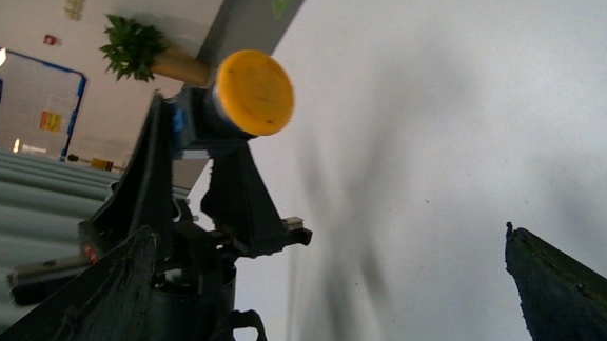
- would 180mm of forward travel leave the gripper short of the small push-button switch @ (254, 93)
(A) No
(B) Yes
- A
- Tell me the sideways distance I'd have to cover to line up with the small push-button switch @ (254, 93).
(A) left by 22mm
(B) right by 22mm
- A
